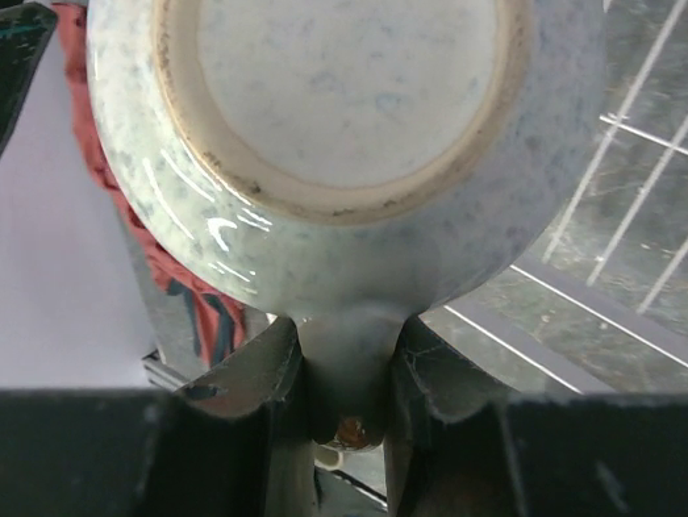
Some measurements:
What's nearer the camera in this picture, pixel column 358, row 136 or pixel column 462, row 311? Out of pixel column 358, row 136 and pixel column 462, row 311, closest to the camera is pixel column 358, row 136.
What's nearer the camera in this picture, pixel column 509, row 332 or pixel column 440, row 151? Out of pixel column 509, row 332 and pixel column 440, row 151, closest to the camera is pixel column 440, row 151.
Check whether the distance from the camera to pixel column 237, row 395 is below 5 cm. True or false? false
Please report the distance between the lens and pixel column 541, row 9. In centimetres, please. The estimated depth of pixel column 541, row 9 from the camera is 7.3 cm.
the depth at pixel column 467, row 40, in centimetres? The camera's distance to pixel column 467, row 40 comes out to 7.2 cm.
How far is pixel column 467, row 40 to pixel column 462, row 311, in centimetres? The 3D distance between pixel column 467, row 40 and pixel column 462, row 311 comes to 33.3 cm.
